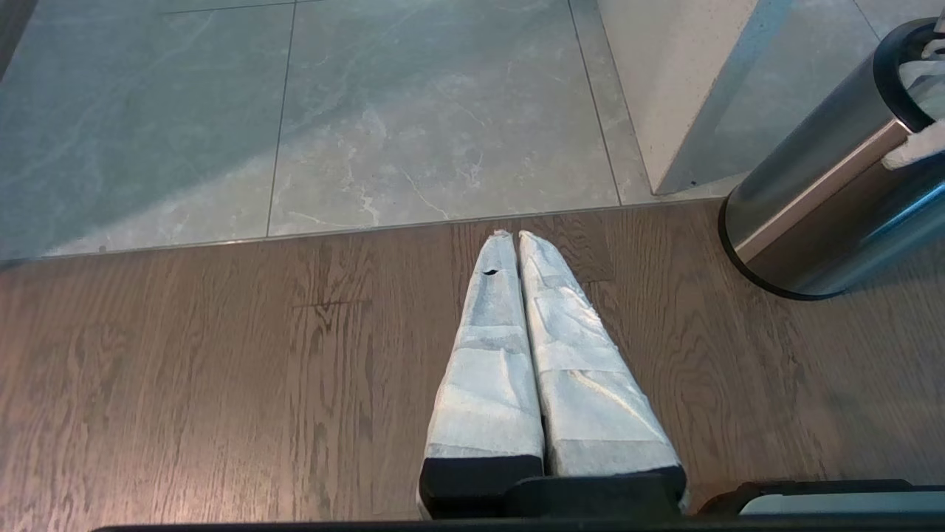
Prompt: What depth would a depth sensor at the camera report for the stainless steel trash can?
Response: 23.9 inches

